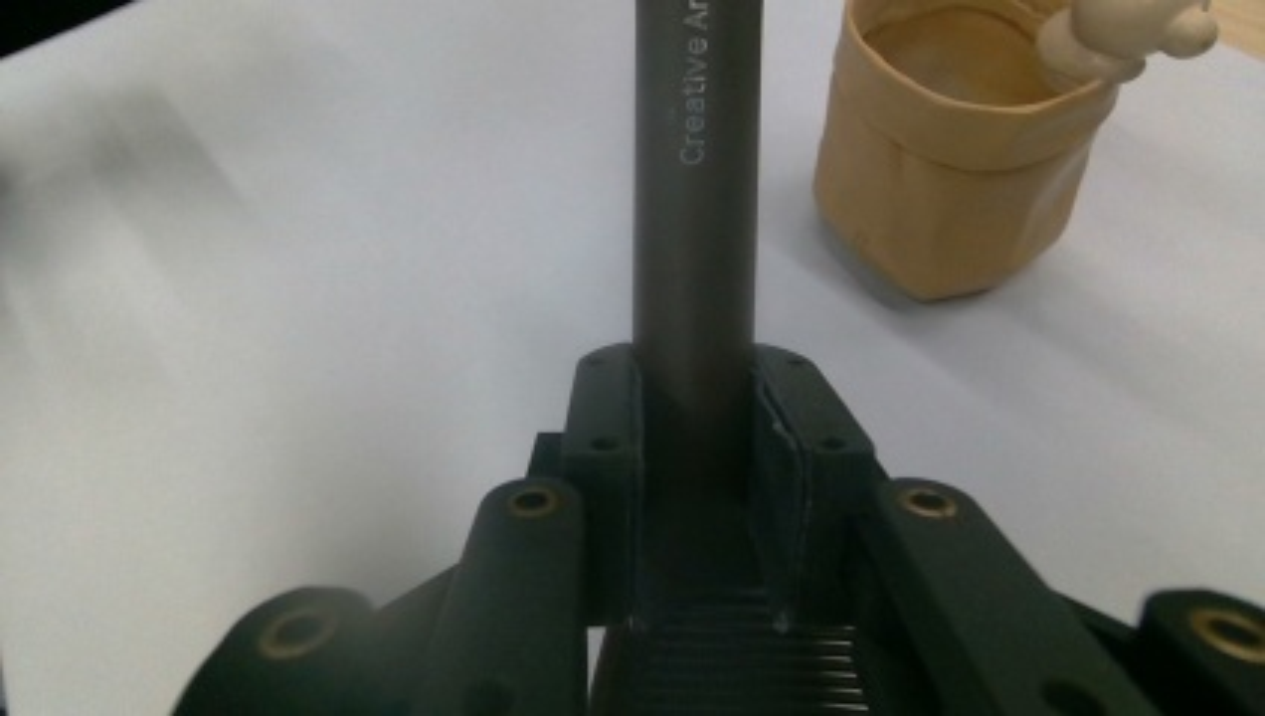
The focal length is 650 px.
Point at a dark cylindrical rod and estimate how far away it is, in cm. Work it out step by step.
Pixel: (696, 34)
Edges: (637, 243), (754, 244)
Size in the image = √((754 − 637)² + (244 − 243)²) = 117 px
True size ≈ 1.5 cm
Depth = focal length × true size / size in the image = 650 × 1.5 / 117 = 8.3 cm
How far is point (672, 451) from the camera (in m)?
0.09
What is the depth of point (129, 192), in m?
0.31
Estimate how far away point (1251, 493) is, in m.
0.18
